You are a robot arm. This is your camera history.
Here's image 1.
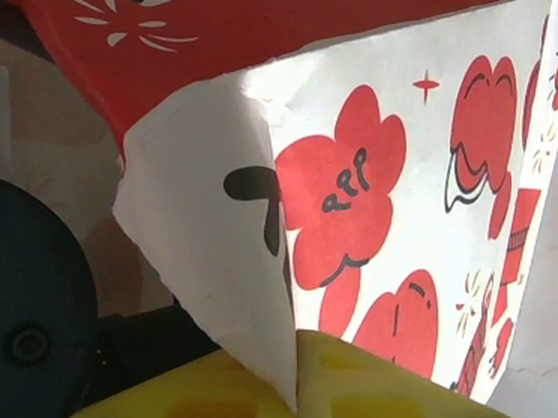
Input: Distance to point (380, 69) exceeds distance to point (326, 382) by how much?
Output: Depth difference is 1.1 in.
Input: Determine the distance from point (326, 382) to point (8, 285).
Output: That's roughly 2.0 in.
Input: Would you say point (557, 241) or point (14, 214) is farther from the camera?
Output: Point (557, 241) lies farther out.
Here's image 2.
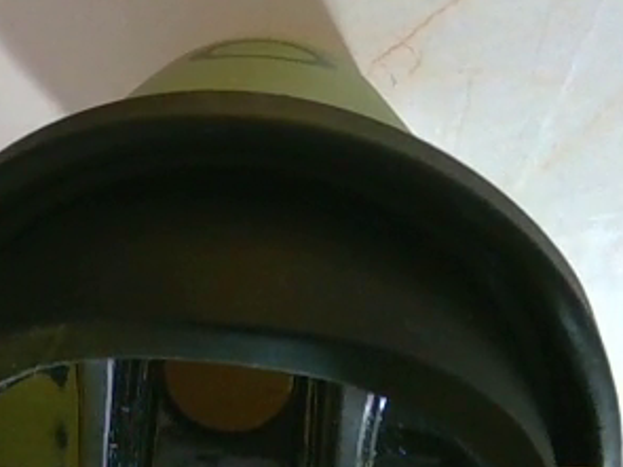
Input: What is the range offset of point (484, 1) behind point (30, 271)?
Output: Around 4.2 in deeper.
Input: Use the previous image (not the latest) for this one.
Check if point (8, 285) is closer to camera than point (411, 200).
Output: yes
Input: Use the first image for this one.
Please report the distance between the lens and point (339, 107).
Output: Somewhere near 3.7 in.
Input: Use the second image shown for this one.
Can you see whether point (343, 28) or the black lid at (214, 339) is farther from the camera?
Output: It's point (343, 28).
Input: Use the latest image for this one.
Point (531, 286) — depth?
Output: It's about 3.3 in away.
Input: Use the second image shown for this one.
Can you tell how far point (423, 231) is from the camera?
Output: 3.3 in or so.
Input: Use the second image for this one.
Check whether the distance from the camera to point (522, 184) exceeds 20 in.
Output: no
